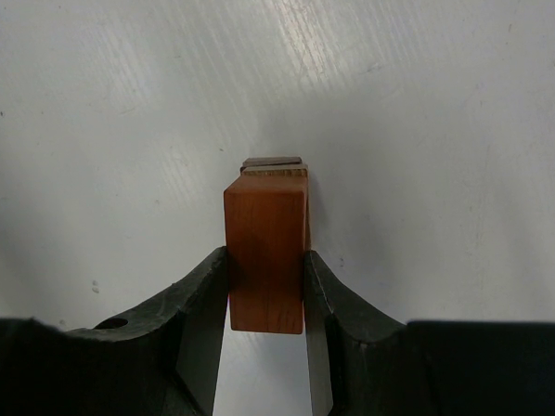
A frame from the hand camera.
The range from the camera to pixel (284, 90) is 191 millimetres.
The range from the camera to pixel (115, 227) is 224 millimetres.
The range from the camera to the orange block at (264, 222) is 135 millimetres.
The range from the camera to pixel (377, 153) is 195 millimetres.
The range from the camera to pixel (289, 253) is 136 millimetres.
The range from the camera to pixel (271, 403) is 248 millimetres.
